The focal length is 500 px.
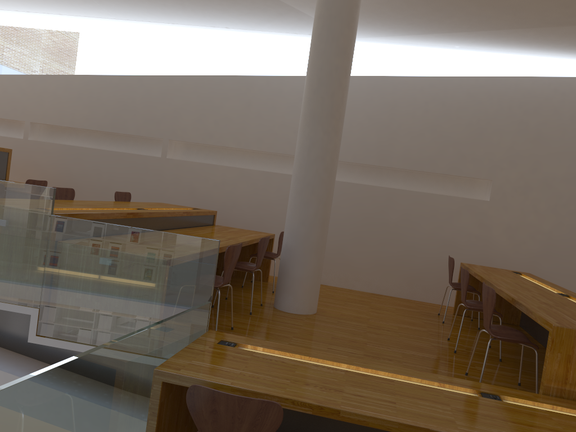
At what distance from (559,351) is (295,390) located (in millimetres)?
1495

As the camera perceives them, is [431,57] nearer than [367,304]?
No

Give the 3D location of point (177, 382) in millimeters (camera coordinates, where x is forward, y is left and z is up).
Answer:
(2256, 500, -752)

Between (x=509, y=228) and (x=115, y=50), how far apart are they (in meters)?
5.92

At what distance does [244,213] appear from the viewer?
22.2 ft

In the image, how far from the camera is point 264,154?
6932 millimetres

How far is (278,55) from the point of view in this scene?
22.2ft

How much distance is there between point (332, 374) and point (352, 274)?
13.2ft

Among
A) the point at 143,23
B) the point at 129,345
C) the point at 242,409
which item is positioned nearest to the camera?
the point at 242,409

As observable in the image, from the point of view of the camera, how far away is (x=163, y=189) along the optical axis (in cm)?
698

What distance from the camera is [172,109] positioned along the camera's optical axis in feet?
22.8

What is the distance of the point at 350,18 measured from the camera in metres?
4.66

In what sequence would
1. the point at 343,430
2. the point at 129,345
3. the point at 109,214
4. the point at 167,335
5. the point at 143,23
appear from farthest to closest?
1. the point at 143,23
2. the point at 109,214
3. the point at 343,430
4. the point at 167,335
5. the point at 129,345

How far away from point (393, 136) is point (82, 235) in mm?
4363

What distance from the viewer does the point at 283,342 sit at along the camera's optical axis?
376 centimetres

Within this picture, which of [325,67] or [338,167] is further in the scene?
[338,167]

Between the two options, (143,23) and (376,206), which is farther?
(143,23)

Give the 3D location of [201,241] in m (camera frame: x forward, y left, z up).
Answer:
(3.02, 0.53, -0.15)

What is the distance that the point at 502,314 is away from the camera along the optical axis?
5.70m

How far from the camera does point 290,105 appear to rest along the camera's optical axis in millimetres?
6636

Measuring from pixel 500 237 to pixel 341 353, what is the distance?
11.3 feet

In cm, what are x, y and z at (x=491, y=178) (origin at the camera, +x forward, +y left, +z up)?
(618, -253, 47)

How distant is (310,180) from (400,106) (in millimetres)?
2344
